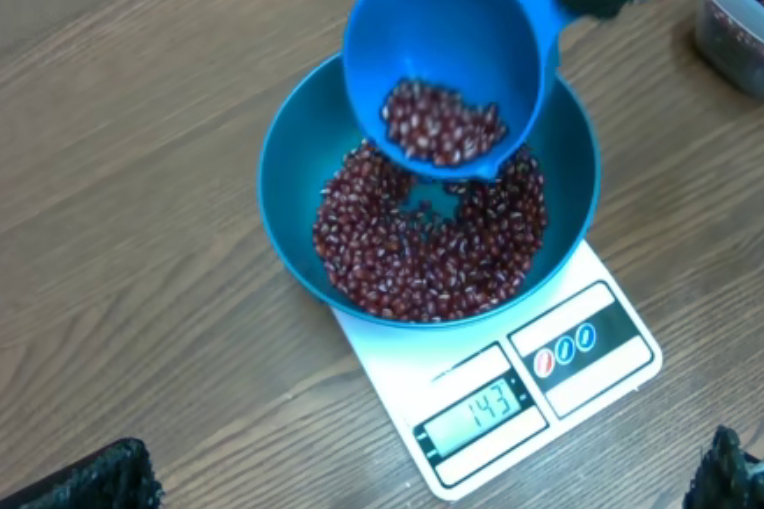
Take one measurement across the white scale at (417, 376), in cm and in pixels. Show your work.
Real span ≈ 15.1 cm
Edges: (389, 409), (615, 282)
Span in the image = √((615 - 389)² + (409 - 282)²) = 259 px
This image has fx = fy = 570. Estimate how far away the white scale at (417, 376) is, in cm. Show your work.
Distance = focal length × real span / span in the image = 570 × 15.1 / 259 = 33.2 cm
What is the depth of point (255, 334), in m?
0.36
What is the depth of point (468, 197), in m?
0.32
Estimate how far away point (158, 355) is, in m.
0.36
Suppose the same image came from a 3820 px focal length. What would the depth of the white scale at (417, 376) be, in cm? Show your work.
Distance = focal length × real span / span in the image = 3820 × 15.1 / 259 = 222.7 cm
